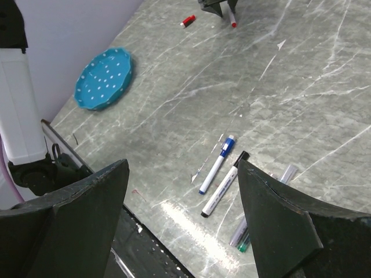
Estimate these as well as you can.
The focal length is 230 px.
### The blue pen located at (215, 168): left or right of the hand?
right

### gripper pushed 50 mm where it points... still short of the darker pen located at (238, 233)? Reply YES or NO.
NO.

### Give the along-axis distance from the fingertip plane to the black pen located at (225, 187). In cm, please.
9.0

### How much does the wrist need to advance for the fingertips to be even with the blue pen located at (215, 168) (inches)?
4.8

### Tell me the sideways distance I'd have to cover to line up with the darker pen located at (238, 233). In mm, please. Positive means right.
74

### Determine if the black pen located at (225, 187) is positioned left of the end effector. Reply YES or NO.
NO.

